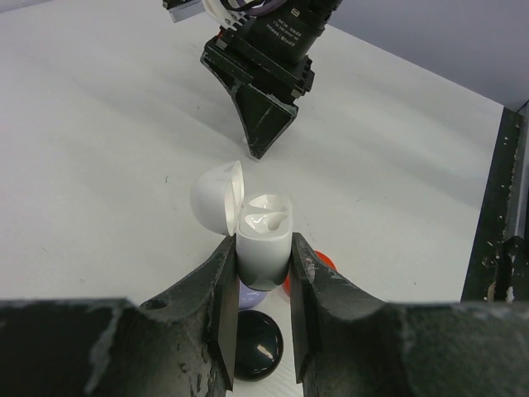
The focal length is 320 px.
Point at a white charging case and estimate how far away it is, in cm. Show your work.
Pixel: (261, 221)
Edges: (213, 168), (288, 270)
Size in the image = √((288 - 213)² + (270 - 168)²) = 127 px
Actual size ≈ 4.7 cm
Distance from the camera = focal length · actual size / size in the image = 320 · 4.7 / 127 = 11.8 cm
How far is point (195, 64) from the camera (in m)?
0.471
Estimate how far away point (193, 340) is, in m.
0.051
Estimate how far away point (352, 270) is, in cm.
30.5
